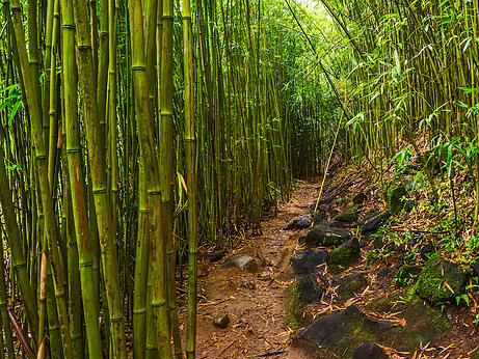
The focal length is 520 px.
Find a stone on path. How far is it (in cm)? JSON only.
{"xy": [341, 329], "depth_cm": 328.4}
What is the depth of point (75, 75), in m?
1.636
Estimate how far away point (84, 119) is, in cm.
164.1
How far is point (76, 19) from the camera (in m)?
1.582
